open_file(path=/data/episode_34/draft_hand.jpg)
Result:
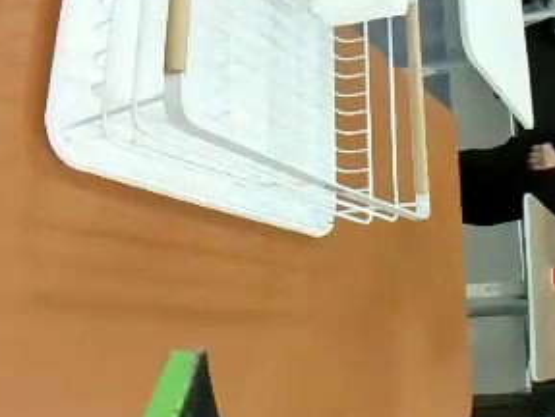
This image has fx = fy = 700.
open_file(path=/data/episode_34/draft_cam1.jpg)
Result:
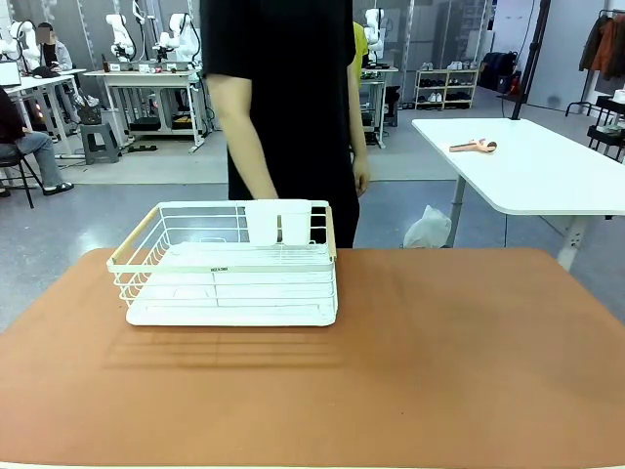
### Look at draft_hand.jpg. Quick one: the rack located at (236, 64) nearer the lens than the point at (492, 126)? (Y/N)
Y

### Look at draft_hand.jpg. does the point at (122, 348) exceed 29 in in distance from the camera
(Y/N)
N

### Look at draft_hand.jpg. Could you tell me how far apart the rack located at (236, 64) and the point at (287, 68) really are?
distance from the rack located at (236, 64) to the point at (287, 68) is roughly 3.8 in

